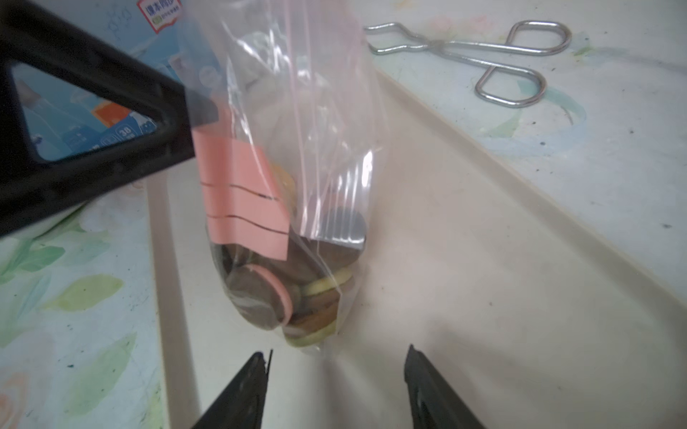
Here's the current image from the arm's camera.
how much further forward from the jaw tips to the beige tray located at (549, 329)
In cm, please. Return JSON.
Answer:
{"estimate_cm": 1.8}
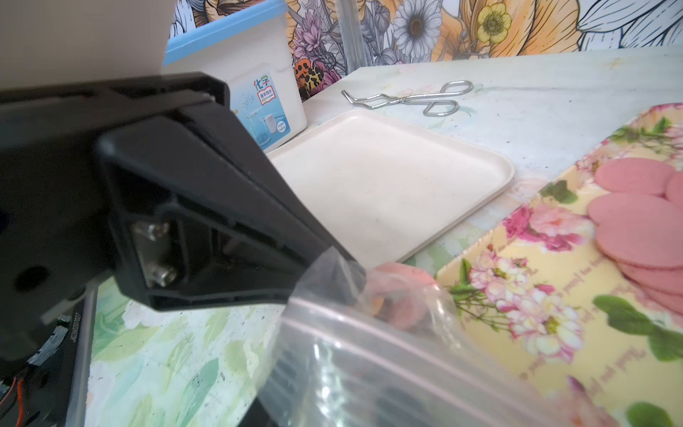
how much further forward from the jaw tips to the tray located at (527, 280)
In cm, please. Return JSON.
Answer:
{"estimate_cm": 5.9}
